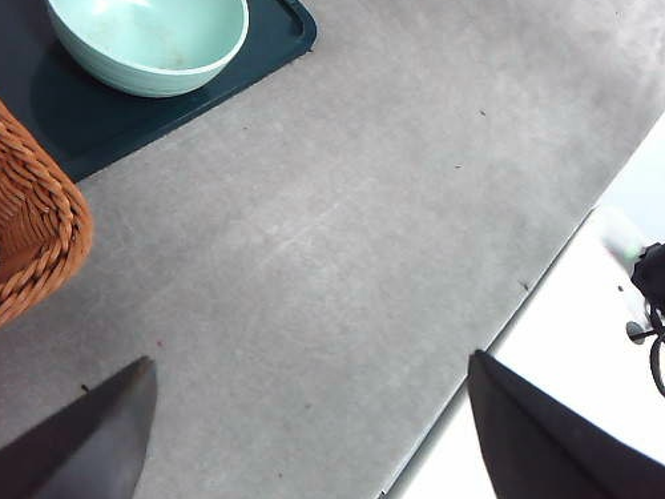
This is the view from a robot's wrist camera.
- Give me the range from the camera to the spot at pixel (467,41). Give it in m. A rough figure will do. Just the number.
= 0.57
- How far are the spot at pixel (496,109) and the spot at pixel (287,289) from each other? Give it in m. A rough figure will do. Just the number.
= 0.28
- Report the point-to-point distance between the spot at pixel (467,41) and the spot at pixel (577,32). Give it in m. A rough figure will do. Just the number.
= 0.17
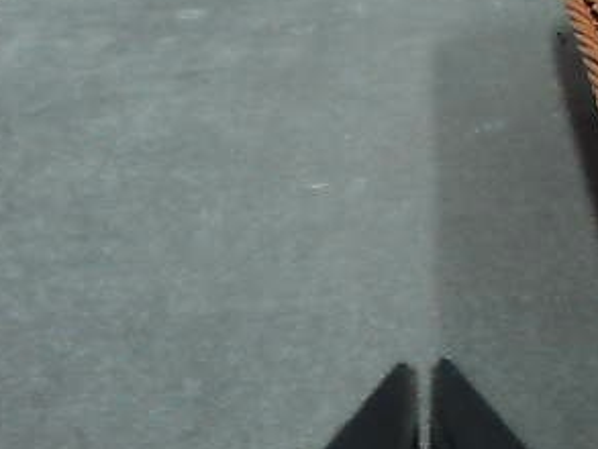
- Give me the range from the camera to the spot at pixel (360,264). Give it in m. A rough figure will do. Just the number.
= 0.33
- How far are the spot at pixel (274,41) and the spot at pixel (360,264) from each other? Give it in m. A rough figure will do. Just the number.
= 0.20
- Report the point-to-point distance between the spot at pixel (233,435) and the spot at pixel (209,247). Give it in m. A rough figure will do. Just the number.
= 0.09
